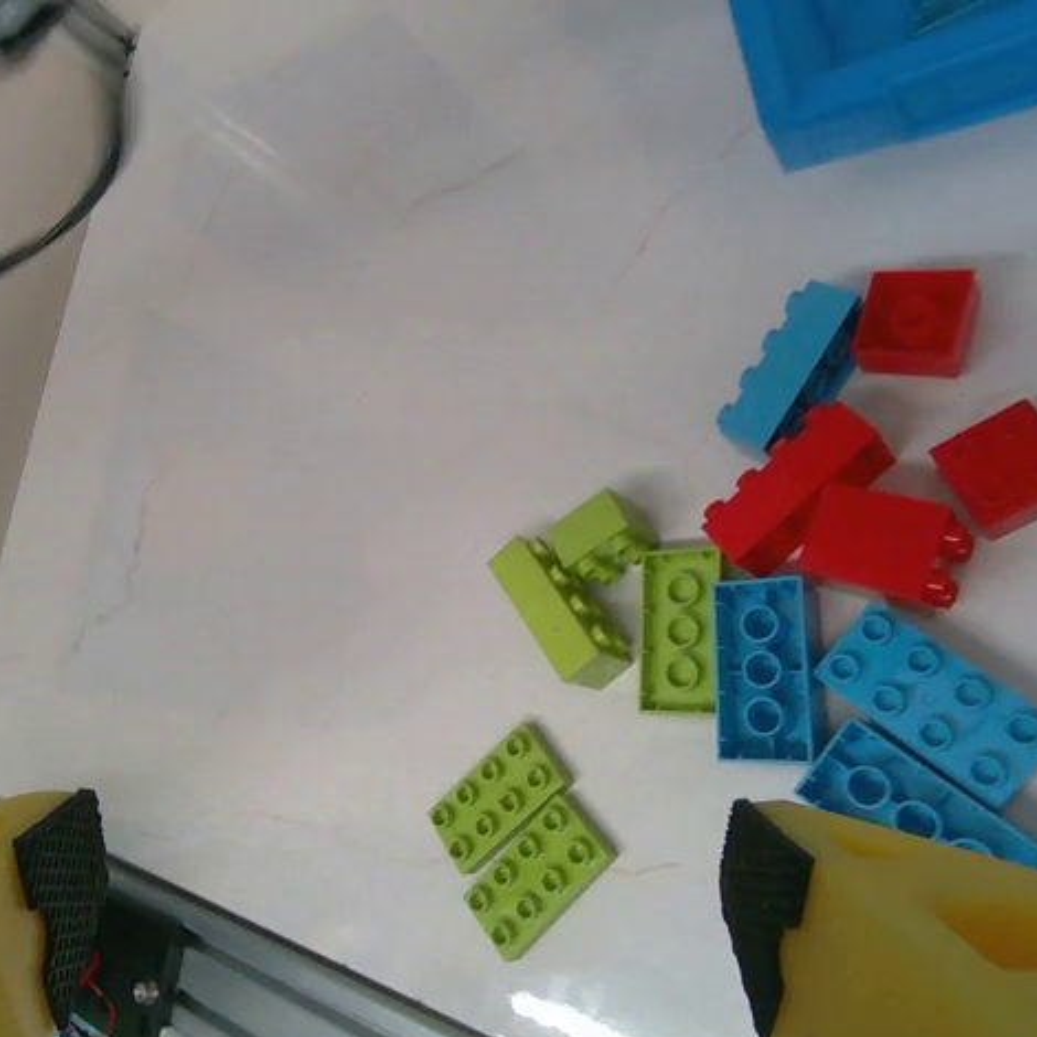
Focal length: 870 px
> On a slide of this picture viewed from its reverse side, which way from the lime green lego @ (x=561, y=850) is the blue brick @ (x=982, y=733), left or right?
Left
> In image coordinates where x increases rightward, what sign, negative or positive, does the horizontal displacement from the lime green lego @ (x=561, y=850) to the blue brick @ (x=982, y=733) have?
Positive
